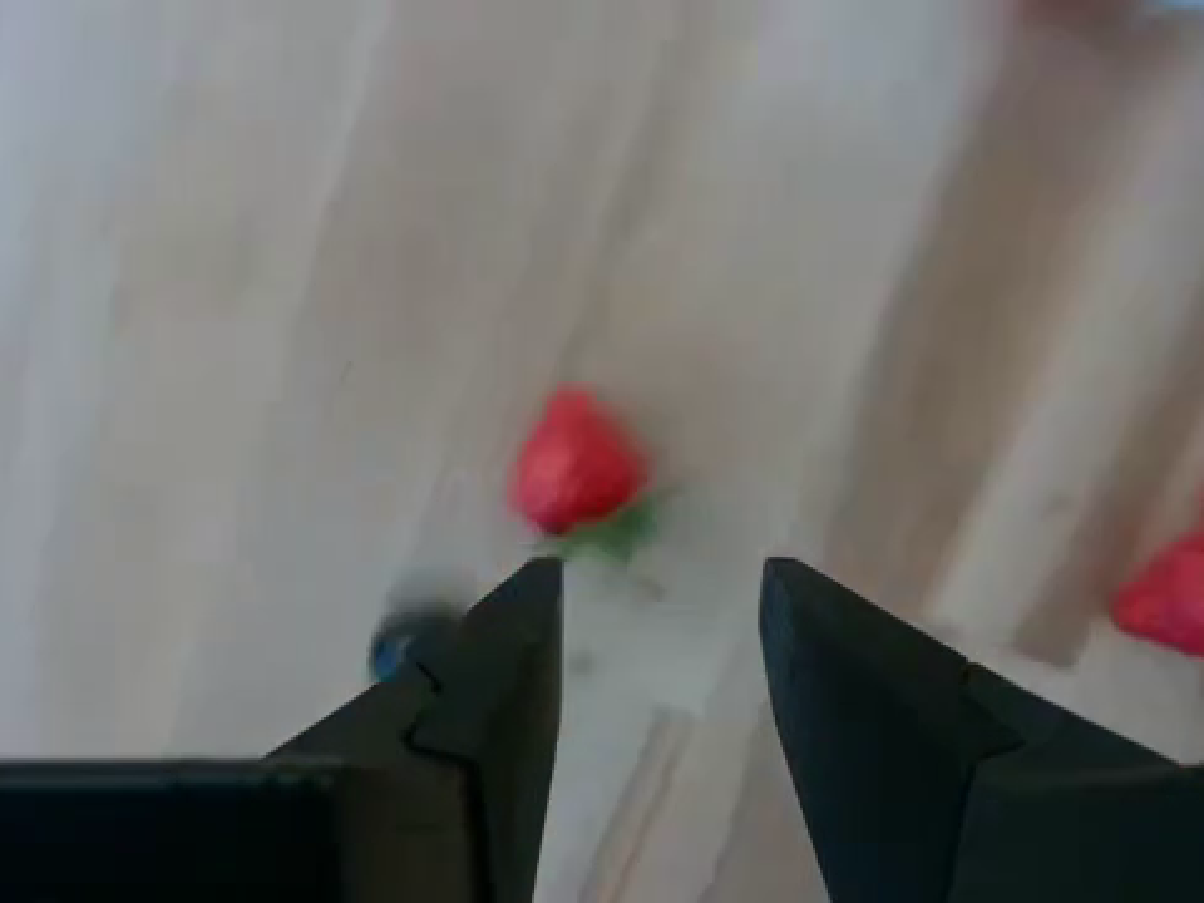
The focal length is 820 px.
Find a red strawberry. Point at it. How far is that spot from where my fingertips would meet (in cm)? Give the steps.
Where the fingertips would meet: at (678, 601), depth: about 11.0 cm
Red strawberry: at (1185, 605), depth: about 19.4 cm
Forward = object depth - fingertip depth = 19.4 - 11.0 = 8.4 cm
Right of the fingertips: about 13.0 cm
Down from the fingertips: about 1.6 cm
Total distance = sqrt(forward^2 + right^2 + down^2) = sqrt(8.4^2 + 13.0^2 + 1.6^2) = 15.6 cm
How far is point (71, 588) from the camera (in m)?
0.21
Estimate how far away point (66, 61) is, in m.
0.19
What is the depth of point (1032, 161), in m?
0.19
